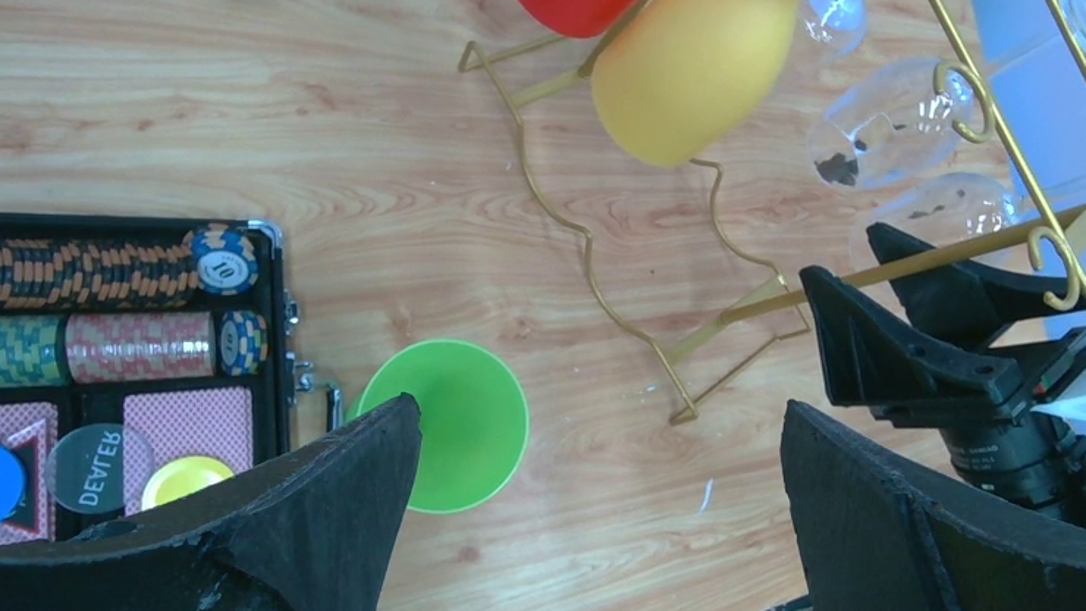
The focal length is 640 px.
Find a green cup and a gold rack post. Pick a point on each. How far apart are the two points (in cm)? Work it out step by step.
Green cup: at (460, 381), depth ≈ 33.5 cm
Gold rack post: at (489, 62), depth ≈ 52.2 cm
Offset in the image plane ≈ 25.0 cm
Depth offset = 52.2 - 33.5 = 18.7 cm
Distance = √(offset in the image plane² + depth offset²) = √(25.0² + 18.7²) = 31.2 cm
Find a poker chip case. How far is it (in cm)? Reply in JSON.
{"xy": [118, 344], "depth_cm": 35.2}
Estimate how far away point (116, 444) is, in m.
0.361
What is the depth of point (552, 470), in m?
0.497
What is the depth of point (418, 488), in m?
0.309
